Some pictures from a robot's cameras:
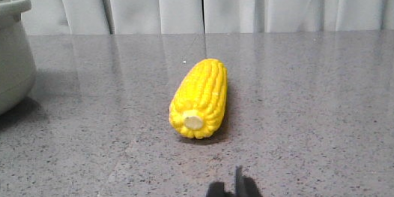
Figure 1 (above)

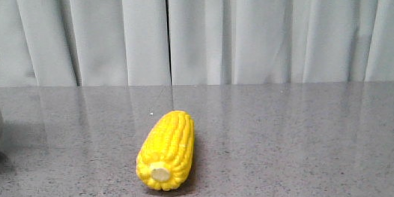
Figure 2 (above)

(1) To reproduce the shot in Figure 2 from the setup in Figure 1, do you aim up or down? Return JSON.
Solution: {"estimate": "up"}
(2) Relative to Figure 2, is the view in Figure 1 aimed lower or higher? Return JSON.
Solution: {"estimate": "lower"}
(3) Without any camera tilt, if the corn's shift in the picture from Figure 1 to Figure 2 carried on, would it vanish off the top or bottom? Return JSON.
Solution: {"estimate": "bottom"}
